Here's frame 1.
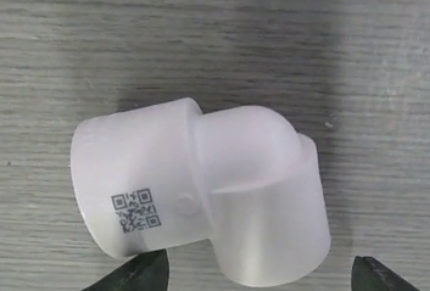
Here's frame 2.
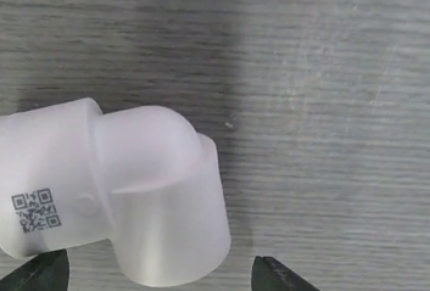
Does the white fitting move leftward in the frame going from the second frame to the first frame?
No
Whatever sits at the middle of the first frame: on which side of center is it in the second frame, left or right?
Left
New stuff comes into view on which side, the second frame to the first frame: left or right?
Left
